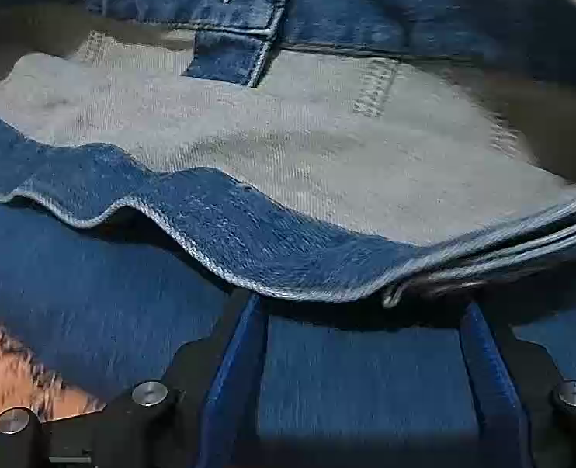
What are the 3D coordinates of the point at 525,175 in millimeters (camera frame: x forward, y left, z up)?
(161, -88, 20)

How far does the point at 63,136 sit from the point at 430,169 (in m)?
0.16

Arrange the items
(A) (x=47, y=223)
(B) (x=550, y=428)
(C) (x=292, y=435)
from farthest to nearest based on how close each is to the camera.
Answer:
(A) (x=47, y=223), (C) (x=292, y=435), (B) (x=550, y=428)

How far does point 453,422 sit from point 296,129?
12.1 cm

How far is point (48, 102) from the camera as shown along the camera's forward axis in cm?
21.6

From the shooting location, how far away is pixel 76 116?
0.677ft

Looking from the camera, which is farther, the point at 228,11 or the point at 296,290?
the point at 228,11

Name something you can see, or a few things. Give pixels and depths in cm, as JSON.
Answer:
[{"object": "blue denim jacket", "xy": [341, 136], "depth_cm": 17.7}]

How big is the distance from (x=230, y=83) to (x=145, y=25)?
0.06 meters

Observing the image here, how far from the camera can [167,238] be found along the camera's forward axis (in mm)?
143

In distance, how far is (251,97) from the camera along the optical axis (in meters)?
0.20

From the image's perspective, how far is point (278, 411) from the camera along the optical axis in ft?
0.34

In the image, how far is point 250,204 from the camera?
142mm

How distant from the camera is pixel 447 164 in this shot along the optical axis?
0.548 feet

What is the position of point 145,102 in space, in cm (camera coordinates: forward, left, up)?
(20.6, 6.6, 5.8)

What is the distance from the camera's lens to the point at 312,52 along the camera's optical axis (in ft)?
0.67

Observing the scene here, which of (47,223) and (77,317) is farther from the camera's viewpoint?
(47,223)

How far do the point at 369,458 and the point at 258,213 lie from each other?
0.07 m
